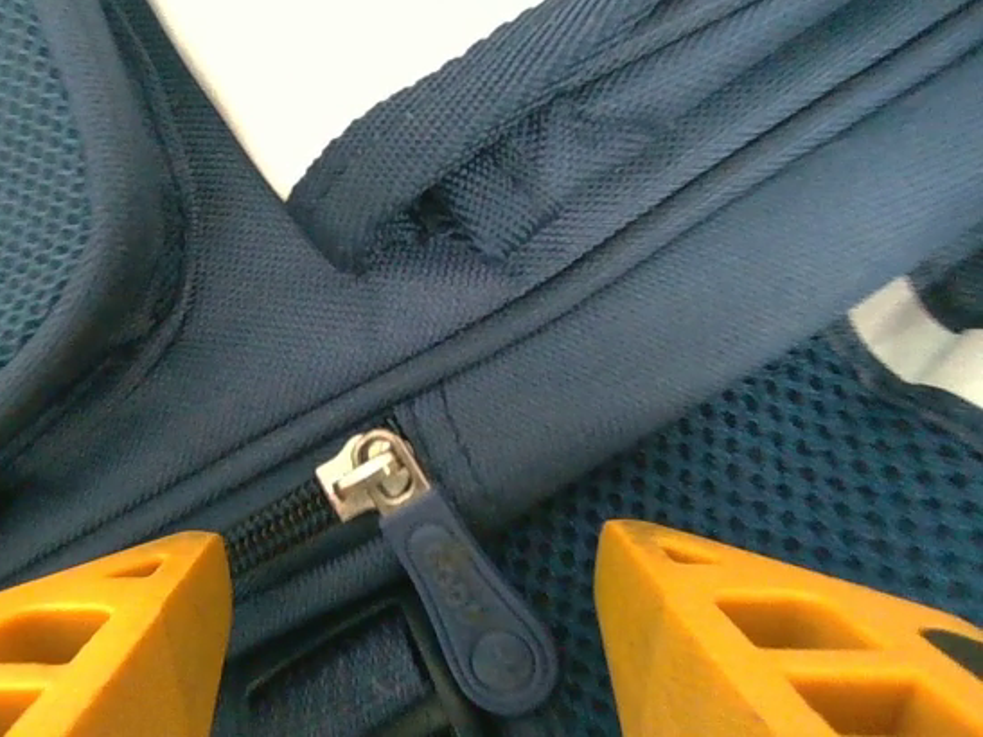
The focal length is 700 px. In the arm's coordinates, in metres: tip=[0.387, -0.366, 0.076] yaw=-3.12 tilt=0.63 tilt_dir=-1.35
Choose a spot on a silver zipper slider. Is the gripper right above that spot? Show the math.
Silver zipper slider: pixel (374, 473)
Spot straight below the gripper: (406, 556)
Offset right in the picture: about -0.004 m
Offset up in the picture: about 0.011 m
Picture right, in the arm's axes = (cos(yaw), sin(yaw)) = (cos(-3.12), sin(-3.12)) = (-1.000, -0.022)
Picture up, in the arm's axes = (-sin(yaw), cos(yaw)) = (0.022, -1.000)
Move = offset right * picture right + offset up * picture up = -0.004 * (-1.000, -0.022) + 0.011 * (0.022, -1.000) = (0.004, -0.011) m
New position = tip + move = (0.387, -0.366) + (0.004, -0.011) = (0.391, -0.377) m
Distance to move = sqrt(0.004^2 + (-0.011)^2) = 0.012 m
Lined up (within 0.02 m)? 0.012 < 0.02, so yes
